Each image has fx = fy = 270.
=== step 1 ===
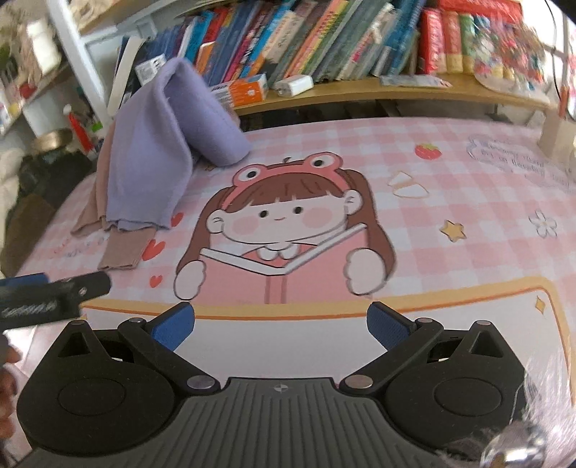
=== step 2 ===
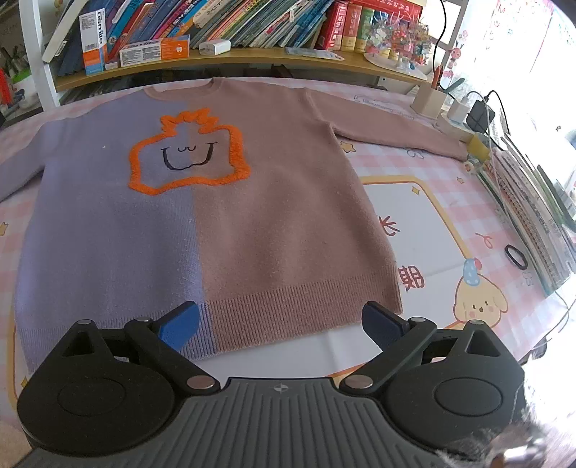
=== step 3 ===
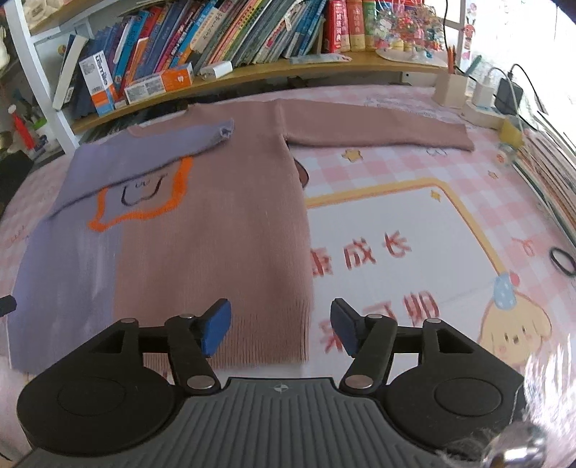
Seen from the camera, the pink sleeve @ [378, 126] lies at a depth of 33.4 cm.
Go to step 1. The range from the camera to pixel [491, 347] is 6.1 cm.
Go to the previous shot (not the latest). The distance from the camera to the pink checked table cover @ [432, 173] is 34.7 cm.
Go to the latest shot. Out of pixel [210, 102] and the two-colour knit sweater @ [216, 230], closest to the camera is the two-colour knit sweater @ [216, 230].
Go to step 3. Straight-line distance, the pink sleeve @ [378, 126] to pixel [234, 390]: 37.2 cm.
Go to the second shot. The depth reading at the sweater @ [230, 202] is 24.9 cm.
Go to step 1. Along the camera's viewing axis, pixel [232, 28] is 36.2 cm out.
